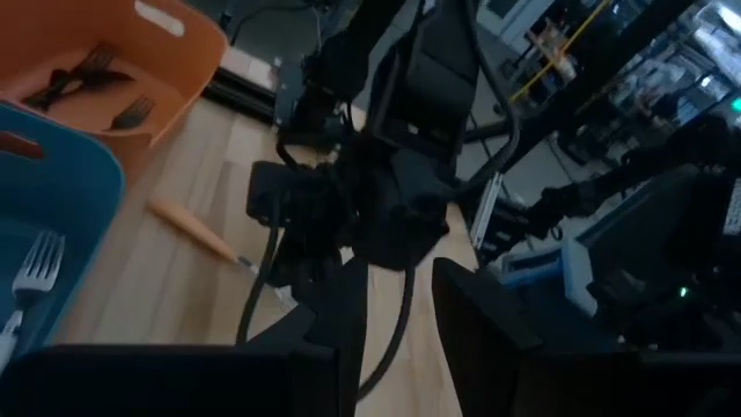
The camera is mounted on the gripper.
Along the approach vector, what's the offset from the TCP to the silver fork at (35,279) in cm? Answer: about 16.5 cm
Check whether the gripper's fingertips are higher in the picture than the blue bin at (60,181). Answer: no
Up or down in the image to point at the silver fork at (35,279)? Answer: down
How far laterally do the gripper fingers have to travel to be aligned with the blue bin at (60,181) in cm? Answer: left by 26.1 cm
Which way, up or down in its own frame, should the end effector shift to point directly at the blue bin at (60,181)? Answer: down
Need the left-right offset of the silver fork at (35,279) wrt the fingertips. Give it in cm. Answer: left by 28.4 cm
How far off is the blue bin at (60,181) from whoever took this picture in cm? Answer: about 29.7 cm
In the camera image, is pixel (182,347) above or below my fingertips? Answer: below
